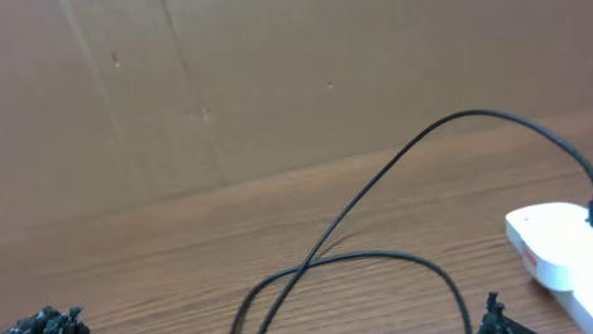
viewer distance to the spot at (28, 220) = 69.9 centimeters
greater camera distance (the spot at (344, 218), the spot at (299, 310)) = the spot at (344, 218)
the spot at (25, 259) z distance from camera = 59.6 centimeters
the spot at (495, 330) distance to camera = 8.8 centimeters
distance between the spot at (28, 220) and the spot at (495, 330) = 80.3 centimeters
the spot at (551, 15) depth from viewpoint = 54.7 centimeters
